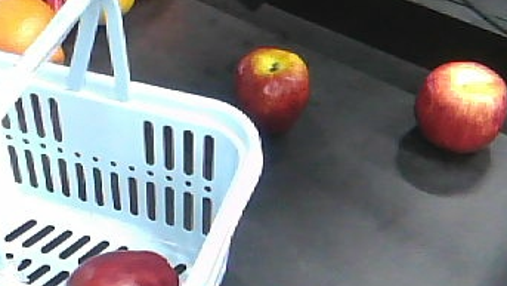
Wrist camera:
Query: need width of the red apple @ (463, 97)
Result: 7.4 cm
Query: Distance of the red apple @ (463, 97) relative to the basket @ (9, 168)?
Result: 40.1 cm
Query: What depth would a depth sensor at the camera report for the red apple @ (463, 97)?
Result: 63.4 cm
